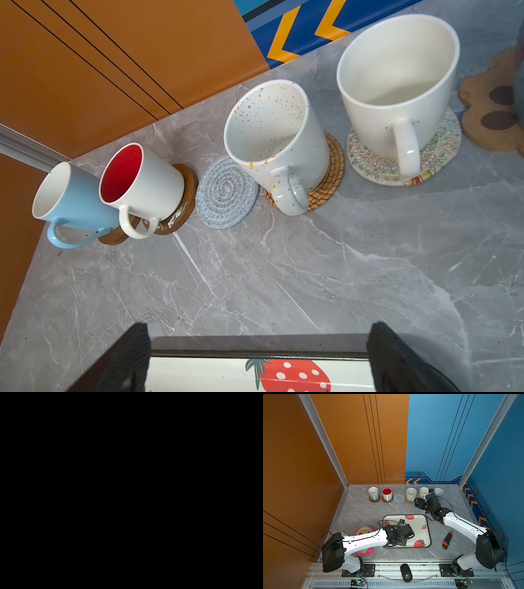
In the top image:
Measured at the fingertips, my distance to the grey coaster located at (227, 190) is 278 millimeters.
